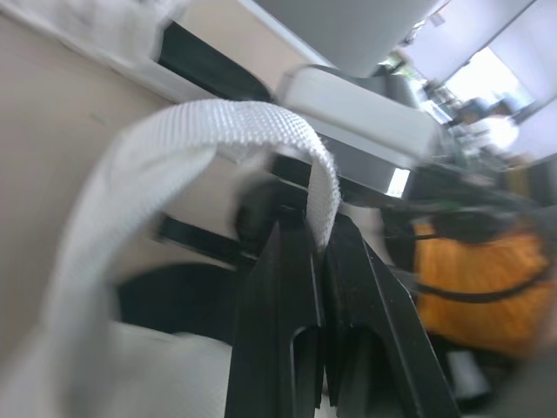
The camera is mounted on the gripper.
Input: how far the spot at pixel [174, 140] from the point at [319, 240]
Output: The 3D distance between the spot at pixel [174, 140] and the point at [319, 240] comes to 0.037 m.
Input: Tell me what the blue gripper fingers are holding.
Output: The gripper fingers are black, not blue.
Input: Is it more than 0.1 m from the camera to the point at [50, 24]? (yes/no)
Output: Yes.
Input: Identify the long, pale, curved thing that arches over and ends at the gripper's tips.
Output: It is a strap made of woven webbing.
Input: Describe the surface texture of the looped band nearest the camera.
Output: It has a fine woven texture with small, regular ribs.
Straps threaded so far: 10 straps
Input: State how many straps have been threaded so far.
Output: 10 straps
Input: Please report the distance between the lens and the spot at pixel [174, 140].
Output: Measured from the camera, the spot at pixel [174, 140] is 0.061 m away.
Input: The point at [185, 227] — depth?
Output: The point at [185, 227] is at a depth of 0.160 m.
